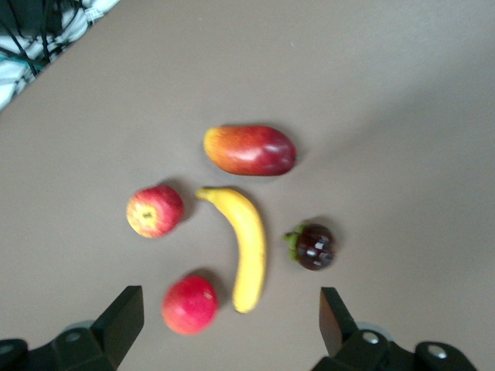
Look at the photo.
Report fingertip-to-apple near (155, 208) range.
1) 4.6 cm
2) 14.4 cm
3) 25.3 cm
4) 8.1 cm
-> 3
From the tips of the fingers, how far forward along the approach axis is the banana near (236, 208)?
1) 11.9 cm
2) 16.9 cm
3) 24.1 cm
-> 3
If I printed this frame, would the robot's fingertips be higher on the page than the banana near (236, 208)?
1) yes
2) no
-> 2
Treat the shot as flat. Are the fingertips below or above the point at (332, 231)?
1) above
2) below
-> 2
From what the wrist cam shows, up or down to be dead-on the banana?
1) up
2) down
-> 1
